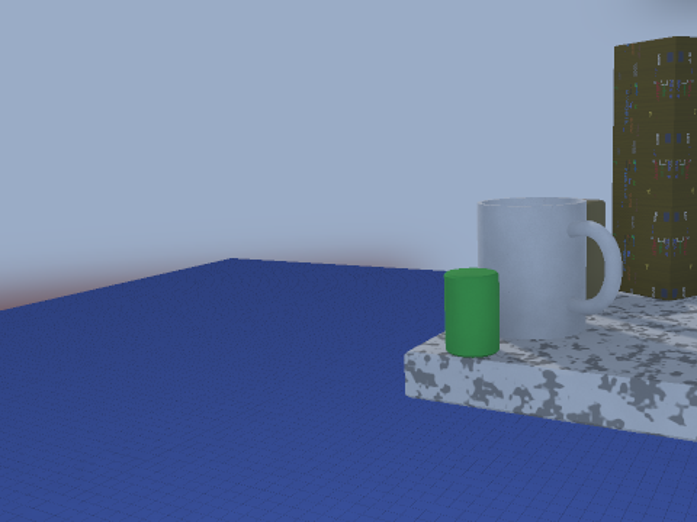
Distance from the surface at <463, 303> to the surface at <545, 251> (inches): 2.8
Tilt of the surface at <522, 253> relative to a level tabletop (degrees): 90
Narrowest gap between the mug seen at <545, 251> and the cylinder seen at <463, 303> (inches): 0.8
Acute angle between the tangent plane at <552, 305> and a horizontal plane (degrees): 90
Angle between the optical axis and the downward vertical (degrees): 81
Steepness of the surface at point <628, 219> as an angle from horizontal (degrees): 90
